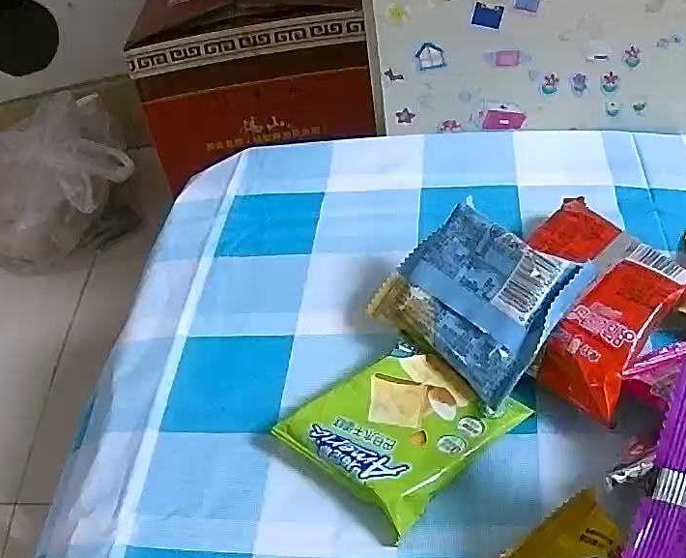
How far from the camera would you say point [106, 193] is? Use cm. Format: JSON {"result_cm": 75.3}
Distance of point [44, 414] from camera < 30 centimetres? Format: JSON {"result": false}
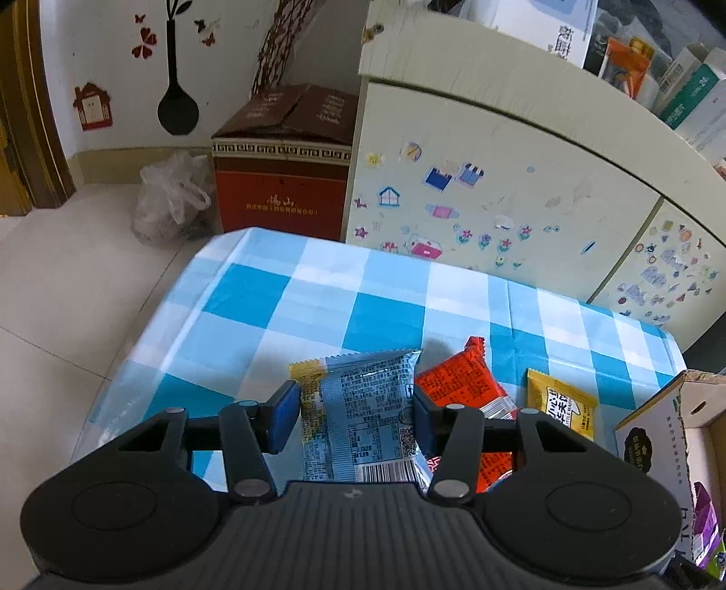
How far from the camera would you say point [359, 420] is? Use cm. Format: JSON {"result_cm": 13.5}
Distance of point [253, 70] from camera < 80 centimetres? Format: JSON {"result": true}
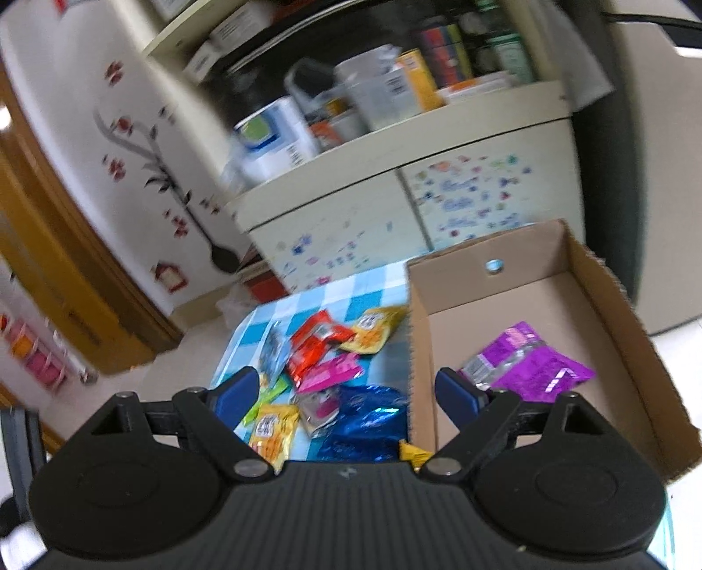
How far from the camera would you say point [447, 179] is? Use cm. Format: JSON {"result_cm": 41.5}
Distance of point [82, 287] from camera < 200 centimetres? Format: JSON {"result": true}
